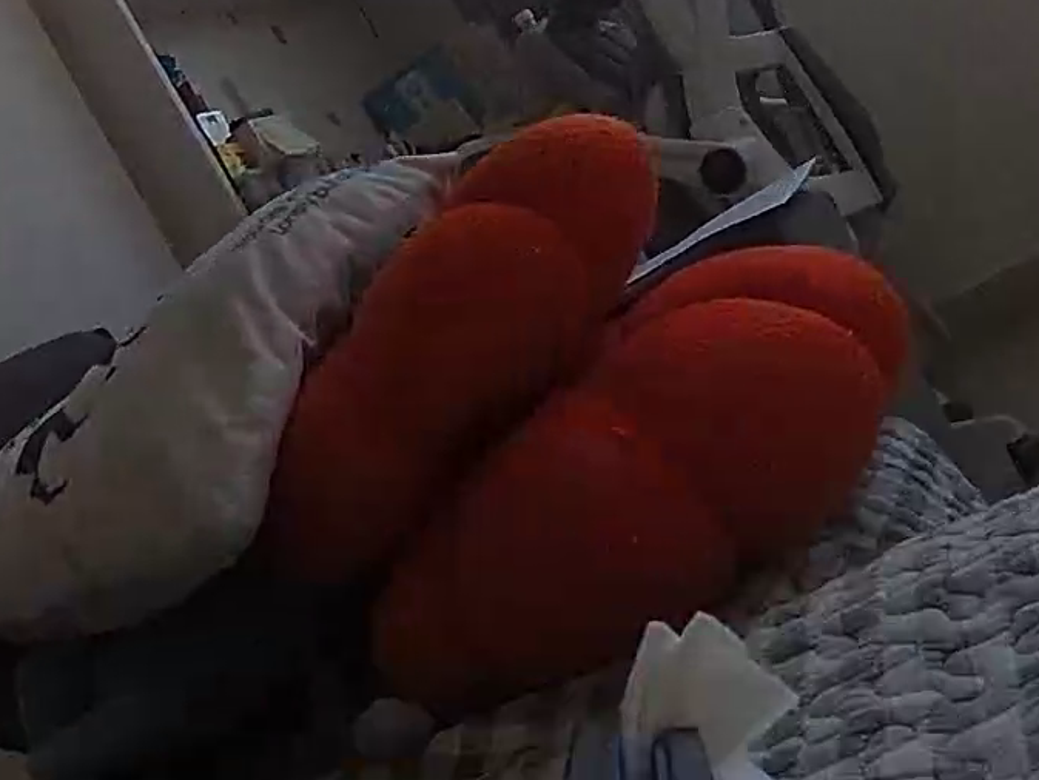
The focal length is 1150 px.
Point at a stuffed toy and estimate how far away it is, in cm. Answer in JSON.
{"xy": [548, 470], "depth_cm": 54.2}
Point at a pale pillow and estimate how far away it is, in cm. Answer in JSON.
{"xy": [136, 490], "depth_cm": 57.0}
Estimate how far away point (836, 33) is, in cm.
214.7
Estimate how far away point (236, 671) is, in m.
0.69
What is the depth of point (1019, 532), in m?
0.42
